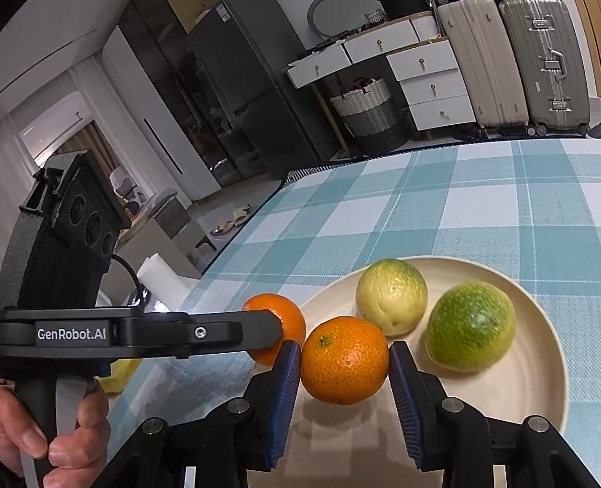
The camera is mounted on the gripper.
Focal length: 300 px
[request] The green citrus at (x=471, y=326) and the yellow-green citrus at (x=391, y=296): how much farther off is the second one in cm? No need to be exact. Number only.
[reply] 4
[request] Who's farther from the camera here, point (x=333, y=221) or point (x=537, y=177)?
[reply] point (x=333, y=221)
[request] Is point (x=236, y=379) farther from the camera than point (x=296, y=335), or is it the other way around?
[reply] point (x=236, y=379)
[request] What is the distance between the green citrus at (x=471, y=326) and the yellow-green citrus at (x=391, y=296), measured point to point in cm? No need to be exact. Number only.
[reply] 5
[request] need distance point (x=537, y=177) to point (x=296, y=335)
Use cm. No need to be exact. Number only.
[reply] 29
